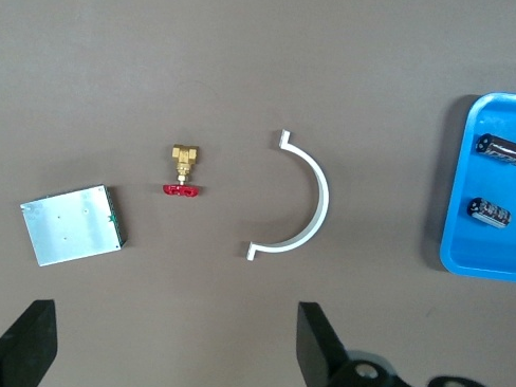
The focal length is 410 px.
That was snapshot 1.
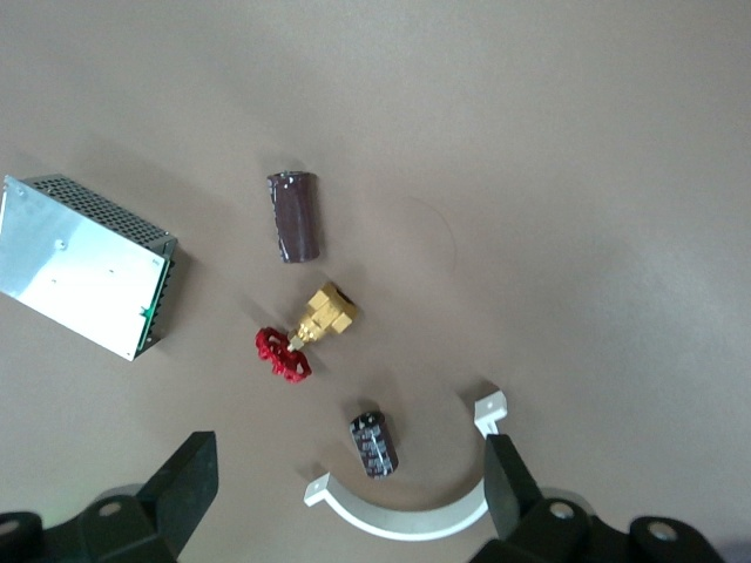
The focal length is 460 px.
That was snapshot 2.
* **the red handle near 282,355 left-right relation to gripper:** left
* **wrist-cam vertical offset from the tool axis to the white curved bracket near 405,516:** 17.0cm down
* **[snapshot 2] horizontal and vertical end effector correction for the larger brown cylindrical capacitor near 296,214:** 4.7cm left, then 9.8cm up
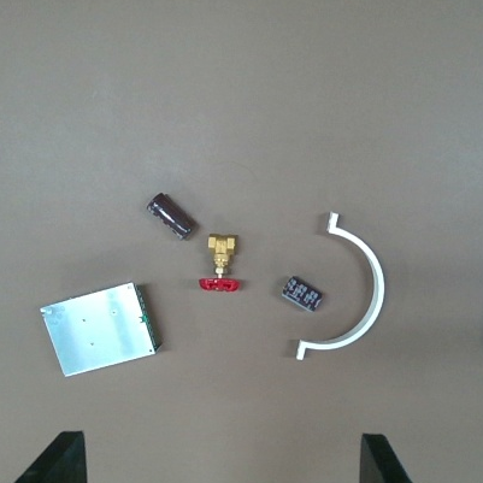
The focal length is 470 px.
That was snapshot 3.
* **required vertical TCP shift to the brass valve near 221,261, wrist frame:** 5.1cm up
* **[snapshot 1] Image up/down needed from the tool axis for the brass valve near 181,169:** up
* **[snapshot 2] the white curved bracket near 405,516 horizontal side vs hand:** right
